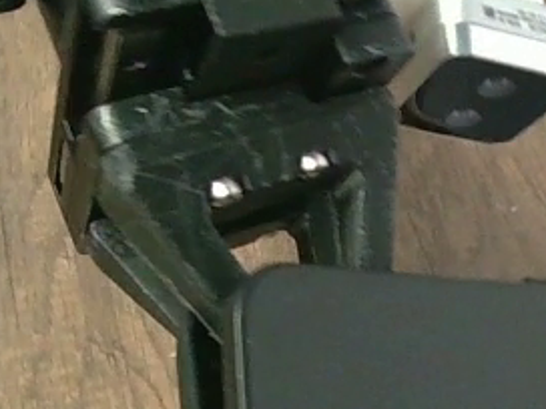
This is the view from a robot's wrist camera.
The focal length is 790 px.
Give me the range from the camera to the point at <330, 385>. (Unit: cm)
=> 14.8 centimeters.
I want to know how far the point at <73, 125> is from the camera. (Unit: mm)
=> 182 millimeters.
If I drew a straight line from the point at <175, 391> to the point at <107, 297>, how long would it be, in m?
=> 0.062 meters.
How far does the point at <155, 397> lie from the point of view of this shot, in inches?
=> 14.9 inches.
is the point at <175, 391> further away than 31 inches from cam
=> Nope.
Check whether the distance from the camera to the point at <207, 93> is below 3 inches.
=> Nope.
